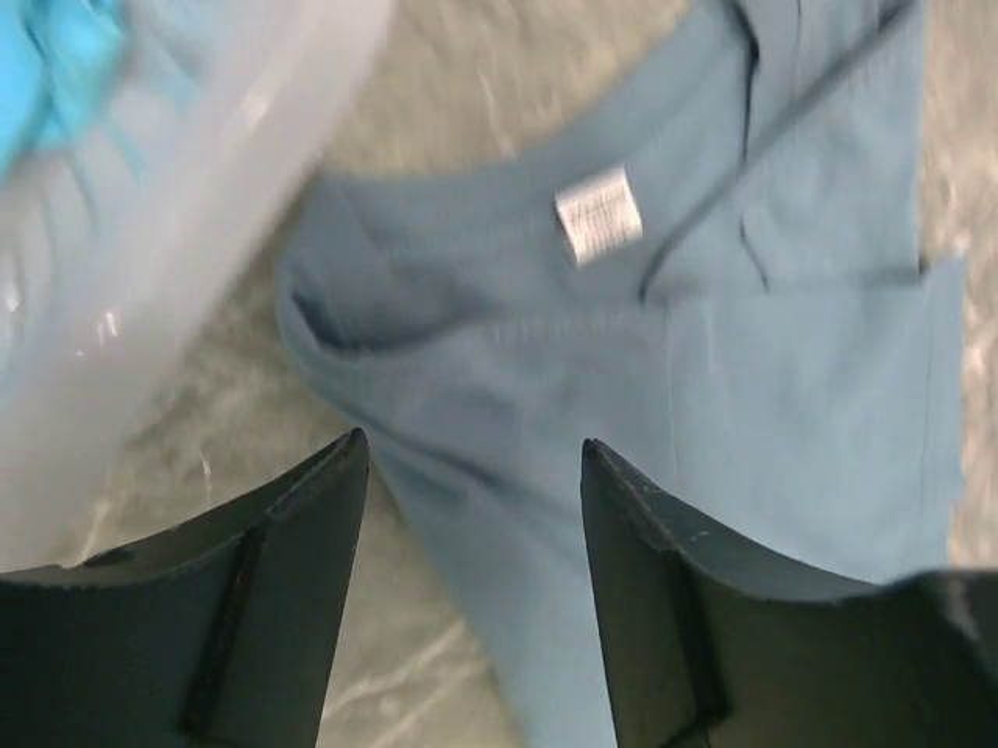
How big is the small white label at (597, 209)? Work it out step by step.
True size: about 2.5 cm
Endpoints: (586, 182), (614, 250)
Size in the image = sqrt((614 - 586)^2 + (250 - 182)^2) = 74 px
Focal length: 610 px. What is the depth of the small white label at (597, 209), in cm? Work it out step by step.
Distance from the camera = focal length * true size / size in the image = 610 * 2.5 / 74 = 20.6 cm
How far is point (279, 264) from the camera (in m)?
0.172
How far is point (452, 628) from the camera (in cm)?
23.3
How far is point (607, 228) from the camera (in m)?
0.206
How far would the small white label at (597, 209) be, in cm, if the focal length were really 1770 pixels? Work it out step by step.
Distance from the camera = focal length * true size / size in the image = 1770 * 2.5 / 74 = 59.8 cm
